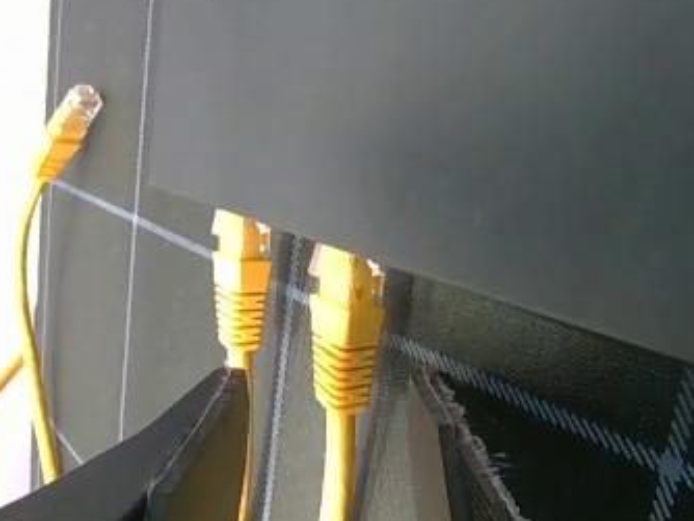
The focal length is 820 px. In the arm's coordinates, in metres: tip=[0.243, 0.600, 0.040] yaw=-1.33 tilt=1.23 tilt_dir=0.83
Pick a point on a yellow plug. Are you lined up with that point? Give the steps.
Yellow plug: pixel (69, 125)
Going straight down, the gripper lands at: (359, 396)
Gap right in the image ≈ -0.186 m
Gap up in the image ≈ 0.088 m
Image right, in the arm's axes = (cos(yaw), sin(yaw)) = (cos(-1.33), sin(-1.33)) = (0.238, -0.971)
Image up, in the arm's axes = (-sin(yaw), cos(yaw)) = (0.971, 0.238)
Move = gap right × image right + gap up × image up = -0.186 × (0.238, -0.971) + 0.088 × (0.971, 0.238) = (0.041, 0.202) m
Target = tip + move = (0.243, 0.600) + (0.041, 0.202) = (0.284, 0.802) m
Length of the move = √(0.041² + 0.202²) = 0.206 m
Lined up (within 0.02 m)? 0.206 ≥ 0.02, so no
